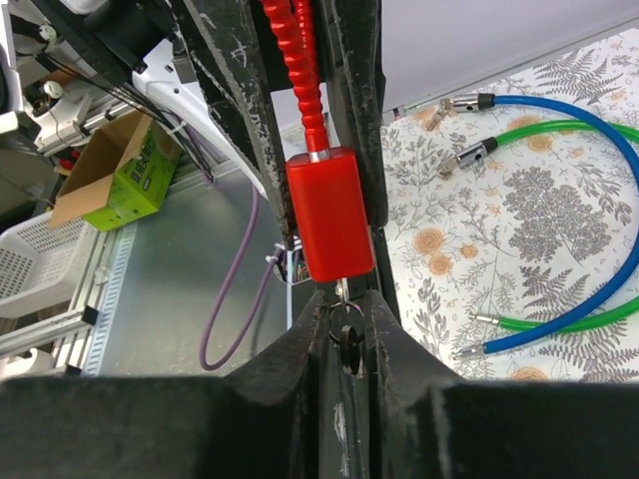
Estimate how far pixel 184,217 lies from pixel 487,285 in the physical scene. Tell me briefly.
About 56.9 cm.

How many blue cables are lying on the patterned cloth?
Just one

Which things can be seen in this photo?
A red block on a red cord, a blue cable, a green cable, a patterned cloth, a cardboard box, a white basket and black gripper parts are in view.

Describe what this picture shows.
A red block attached to a red cord hangs between black gripper parts, with coloured cables on a leaf-and-flower patterned cloth to the right and an open box and a white basket to the left.

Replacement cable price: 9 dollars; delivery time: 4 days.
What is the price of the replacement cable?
9 dollars

Of the two, pixel 184,217 and pixel 487,285, which one is farther back? Tell me briefly.
Pixel 184,217 is the more distant one.

Compare the depth of pixel 85,225 and the point at 349,340. Which is farther? Tell me briefly.
I think pixel 85,225.

